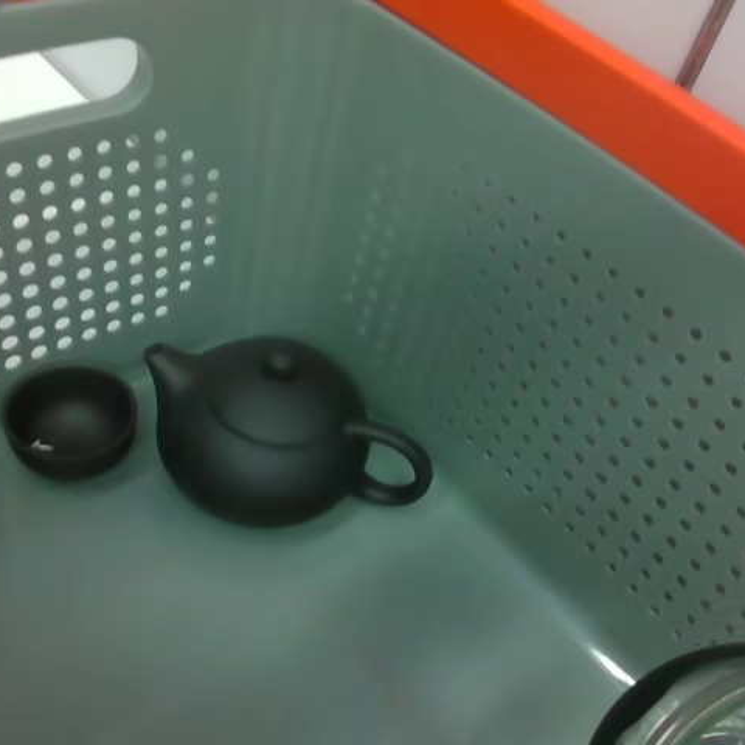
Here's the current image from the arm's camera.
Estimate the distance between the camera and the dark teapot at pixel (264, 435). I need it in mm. 329 mm
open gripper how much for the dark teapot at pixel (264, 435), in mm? 83 mm
